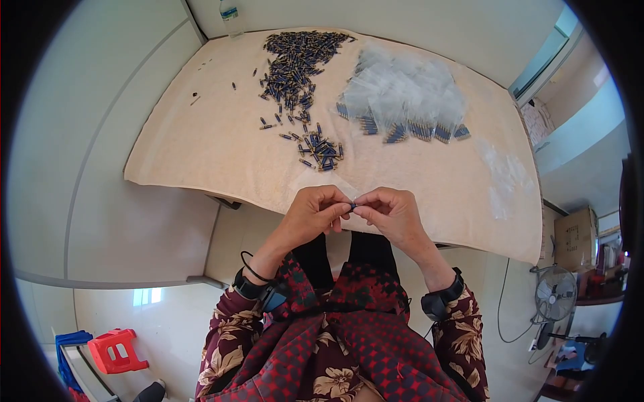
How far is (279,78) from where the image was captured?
46.7 centimetres

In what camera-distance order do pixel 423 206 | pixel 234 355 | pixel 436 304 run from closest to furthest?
pixel 234 355, pixel 436 304, pixel 423 206

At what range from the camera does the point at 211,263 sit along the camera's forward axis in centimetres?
113.8

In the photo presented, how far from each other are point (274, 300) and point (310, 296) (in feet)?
0.59

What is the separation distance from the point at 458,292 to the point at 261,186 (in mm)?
419

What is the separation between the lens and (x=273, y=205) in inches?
15.55

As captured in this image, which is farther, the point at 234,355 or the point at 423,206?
the point at 423,206

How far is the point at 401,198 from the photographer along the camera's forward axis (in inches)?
10.54

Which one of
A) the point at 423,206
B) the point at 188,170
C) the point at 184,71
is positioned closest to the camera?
the point at 423,206

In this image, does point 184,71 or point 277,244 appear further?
point 184,71

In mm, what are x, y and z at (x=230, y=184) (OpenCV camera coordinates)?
(-197, -43, 409)

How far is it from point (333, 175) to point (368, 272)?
0.959 ft

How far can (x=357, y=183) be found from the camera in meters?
0.40

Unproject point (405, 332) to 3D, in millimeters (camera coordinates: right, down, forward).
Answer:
(136, 209, 271)

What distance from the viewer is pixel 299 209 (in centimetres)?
28.4

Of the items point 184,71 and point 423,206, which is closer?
point 423,206

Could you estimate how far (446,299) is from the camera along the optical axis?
10.91 inches

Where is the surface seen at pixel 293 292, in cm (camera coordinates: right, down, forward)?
(-7.4, 22.8, 50.1)

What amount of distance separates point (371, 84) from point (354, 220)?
1.078ft

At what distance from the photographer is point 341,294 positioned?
445 mm

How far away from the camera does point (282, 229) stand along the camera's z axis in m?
0.29

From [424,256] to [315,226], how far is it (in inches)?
6.43

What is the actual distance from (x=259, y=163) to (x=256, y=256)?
0.21 meters
